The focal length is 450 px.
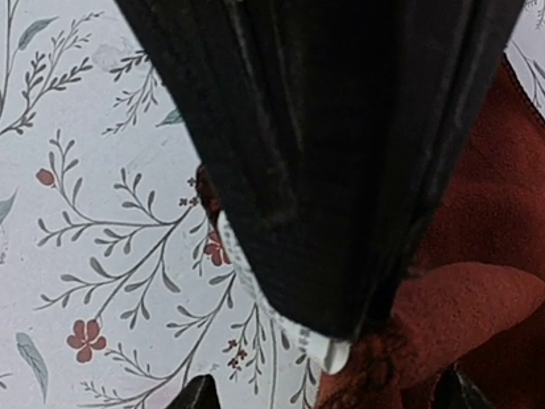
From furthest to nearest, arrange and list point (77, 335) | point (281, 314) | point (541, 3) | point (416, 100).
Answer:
1. point (541, 3)
2. point (77, 335)
3. point (281, 314)
4. point (416, 100)

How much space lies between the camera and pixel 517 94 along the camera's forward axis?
24.3 cm

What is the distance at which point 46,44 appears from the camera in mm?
218

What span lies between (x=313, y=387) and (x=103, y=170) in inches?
5.39

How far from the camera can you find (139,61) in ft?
0.729

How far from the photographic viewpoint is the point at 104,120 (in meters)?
0.210

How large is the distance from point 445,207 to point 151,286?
146 mm

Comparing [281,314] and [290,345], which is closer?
[281,314]

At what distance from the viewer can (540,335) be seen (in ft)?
0.622

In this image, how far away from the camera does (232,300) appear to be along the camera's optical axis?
7.67 inches

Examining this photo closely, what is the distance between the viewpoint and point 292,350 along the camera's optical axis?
0.625ft

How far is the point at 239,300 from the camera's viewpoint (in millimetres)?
195

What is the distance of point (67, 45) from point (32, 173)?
0.244 feet

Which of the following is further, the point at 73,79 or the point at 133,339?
the point at 73,79

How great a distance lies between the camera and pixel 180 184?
207mm

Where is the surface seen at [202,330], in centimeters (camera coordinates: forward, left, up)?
(18.9, 3.1, -5.5)

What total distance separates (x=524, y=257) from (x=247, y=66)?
0.214m

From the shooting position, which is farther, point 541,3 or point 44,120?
point 541,3

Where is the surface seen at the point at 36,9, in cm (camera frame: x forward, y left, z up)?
(22.4, 14.2, 11.0)

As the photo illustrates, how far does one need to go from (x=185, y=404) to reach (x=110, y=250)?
12.5 centimetres

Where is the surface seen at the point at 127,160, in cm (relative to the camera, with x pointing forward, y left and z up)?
(20.7, 6.9, 2.0)

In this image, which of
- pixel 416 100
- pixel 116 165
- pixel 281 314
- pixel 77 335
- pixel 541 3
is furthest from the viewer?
pixel 541 3

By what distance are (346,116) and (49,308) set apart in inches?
7.38
